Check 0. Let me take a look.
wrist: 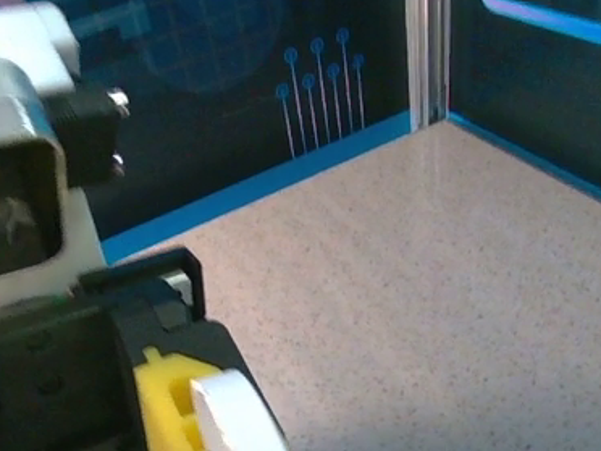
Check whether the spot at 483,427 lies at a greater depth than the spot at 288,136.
no
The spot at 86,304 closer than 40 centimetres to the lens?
yes
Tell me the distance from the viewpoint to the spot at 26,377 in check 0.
15.5 centimetres
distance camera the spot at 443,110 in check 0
90.4 centimetres
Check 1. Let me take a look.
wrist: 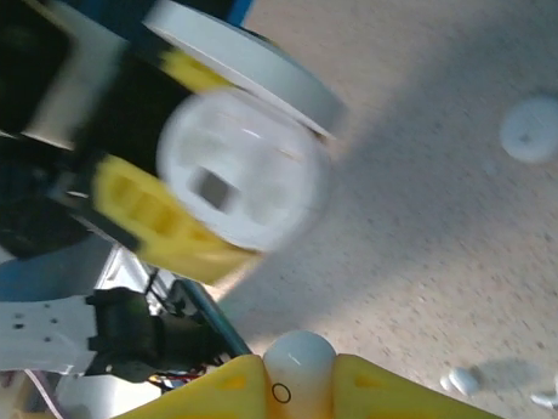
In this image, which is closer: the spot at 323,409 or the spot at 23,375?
the spot at 323,409
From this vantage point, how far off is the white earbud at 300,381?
8.4 centimetres
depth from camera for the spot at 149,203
16.1 centimetres
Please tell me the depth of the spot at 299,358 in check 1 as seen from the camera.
8.5 centimetres
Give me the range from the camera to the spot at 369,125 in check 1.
47.3 centimetres
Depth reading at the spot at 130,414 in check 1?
7.0 centimetres
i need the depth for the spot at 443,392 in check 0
50.7 centimetres
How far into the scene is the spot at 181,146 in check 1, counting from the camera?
15.3 centimetres
